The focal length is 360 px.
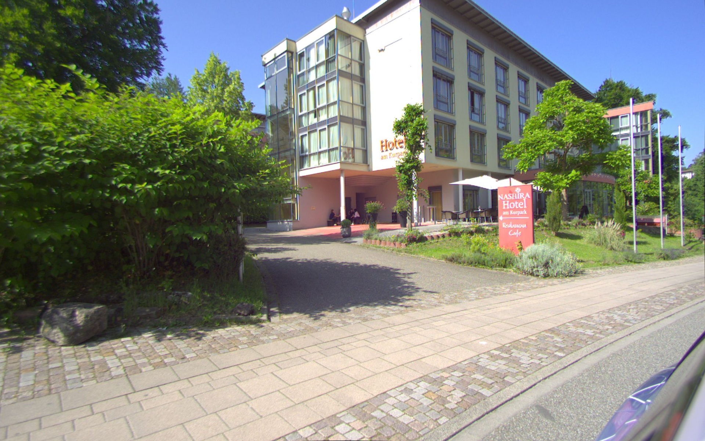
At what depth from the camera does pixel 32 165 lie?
401 cm

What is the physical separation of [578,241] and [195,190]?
56.9 feet

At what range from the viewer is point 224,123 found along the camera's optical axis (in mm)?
5355

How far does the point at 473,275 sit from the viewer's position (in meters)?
9.50

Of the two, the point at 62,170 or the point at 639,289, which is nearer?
the point at 62,170

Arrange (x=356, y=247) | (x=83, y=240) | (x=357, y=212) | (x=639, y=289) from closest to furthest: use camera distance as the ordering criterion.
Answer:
(x=83, y=240) → (x=639, y=289) → (x=356, y=247) → (x=357, y=212)

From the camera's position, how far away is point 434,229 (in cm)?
1752

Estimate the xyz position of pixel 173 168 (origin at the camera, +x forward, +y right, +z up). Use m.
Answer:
(5.05, -2.42, 0.63)

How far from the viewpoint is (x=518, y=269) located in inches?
411

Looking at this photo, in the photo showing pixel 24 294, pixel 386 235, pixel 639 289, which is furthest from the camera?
pixel 386 235

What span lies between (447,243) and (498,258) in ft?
10.5

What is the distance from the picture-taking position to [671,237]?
881 inches

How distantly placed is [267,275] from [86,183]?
410cm

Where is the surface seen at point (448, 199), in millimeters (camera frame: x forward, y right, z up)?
(25447, 7000, 1131)

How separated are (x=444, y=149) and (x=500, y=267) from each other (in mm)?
14242

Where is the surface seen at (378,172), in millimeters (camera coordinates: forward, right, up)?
(26836, 2253, 3066)

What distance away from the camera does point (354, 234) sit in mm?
19112

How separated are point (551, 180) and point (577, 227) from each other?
2.79 m

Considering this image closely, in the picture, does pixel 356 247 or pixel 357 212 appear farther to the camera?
pixel 357 212

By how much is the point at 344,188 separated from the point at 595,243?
17.5 metres

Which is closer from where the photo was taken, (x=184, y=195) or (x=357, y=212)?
(x=184, y=195)

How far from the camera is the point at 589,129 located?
19.8m

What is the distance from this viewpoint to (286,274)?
8498mm
